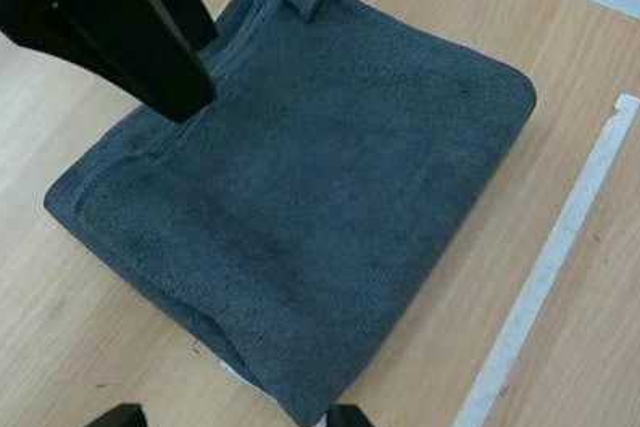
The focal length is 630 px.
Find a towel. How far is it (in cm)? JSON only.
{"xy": [282, 219], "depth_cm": 32.2}
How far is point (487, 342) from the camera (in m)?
0.303
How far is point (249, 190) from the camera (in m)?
0.330
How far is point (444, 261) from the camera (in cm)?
32.1
